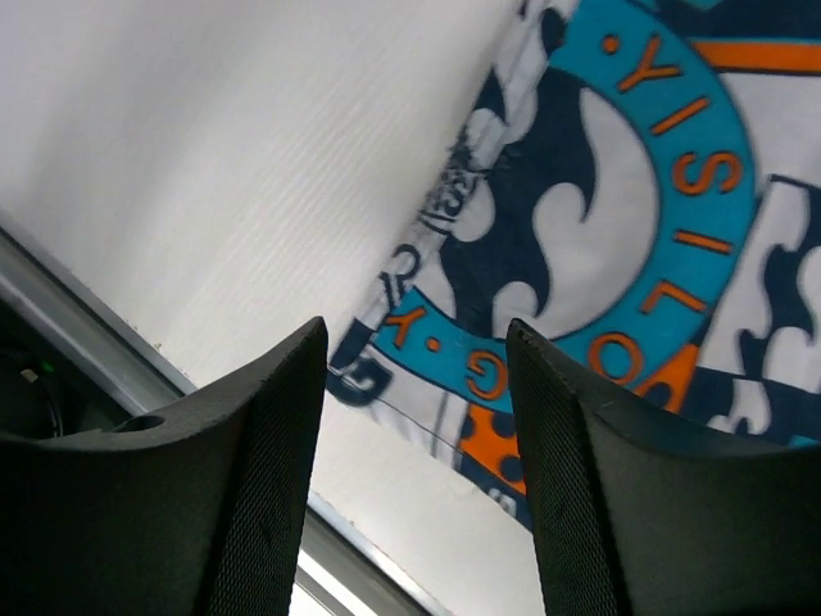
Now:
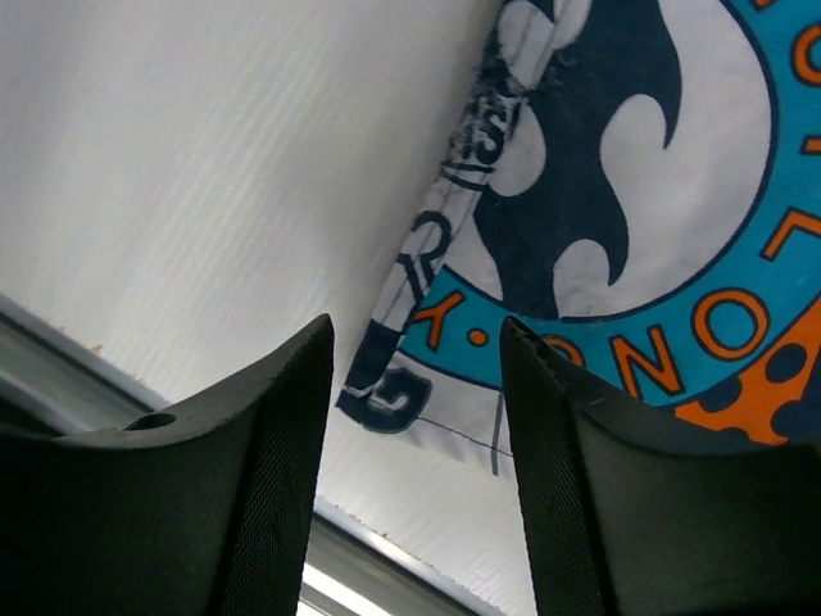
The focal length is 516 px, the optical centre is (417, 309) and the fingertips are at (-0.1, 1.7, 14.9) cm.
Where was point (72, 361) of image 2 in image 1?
[138, 354]
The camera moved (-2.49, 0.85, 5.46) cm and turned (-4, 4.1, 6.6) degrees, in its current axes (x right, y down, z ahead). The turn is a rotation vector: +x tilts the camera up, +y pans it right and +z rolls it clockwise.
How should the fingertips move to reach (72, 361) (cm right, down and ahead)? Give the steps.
Same point in image 1: (138, 354)
Lens distortion: small
Corrected for the turn = (138, 354) rotated by (4, -4.1, -6.6) degrees = (96, 354)
Shift in x = 96 - 72 = 24 px
Pixels from centre = 96 - 417 = -321 px
Depth = (focal length * move right - pixels from centre * move ahead) / shift = (516 * (-2.49) - (-321) * 5.46) / 24 = (-1284.84 - (-1752.66)) / 24 = 467.82 / 24 = 19.5 cm
Right of the camera = (x - centre x) * depth / focal length = (72 - 417) * 19.5 / 516 = -13.0 cm
Down from the camera = (y - centre y) * depth / focal length = (361 - 309) * 19.5 / 516 = 2.0 cm
From the fingertips = (right, down, depth) - fingertips = (-13.0, 2.0, 19.5) - (-0.1, 1.7, 14.9) = (-12.9, 0.3, 4.6) cm
Between the fingers? no
